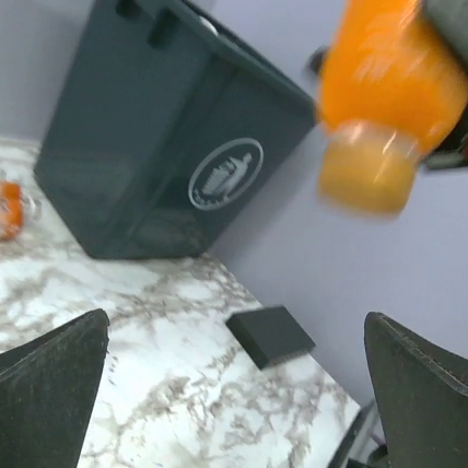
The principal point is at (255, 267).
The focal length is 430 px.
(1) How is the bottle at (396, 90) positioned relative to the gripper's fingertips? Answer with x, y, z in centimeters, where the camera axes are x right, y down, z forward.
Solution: [6.3, -8.9, 1.9]
